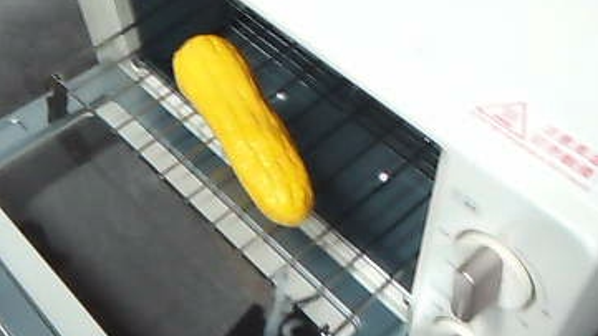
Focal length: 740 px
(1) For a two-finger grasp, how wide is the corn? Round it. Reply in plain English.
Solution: 4 centimetres wide.
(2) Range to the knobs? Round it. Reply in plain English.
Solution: 28 centimetres or so.
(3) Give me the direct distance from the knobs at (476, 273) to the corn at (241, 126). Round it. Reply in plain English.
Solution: Approximately 16 centimetres.
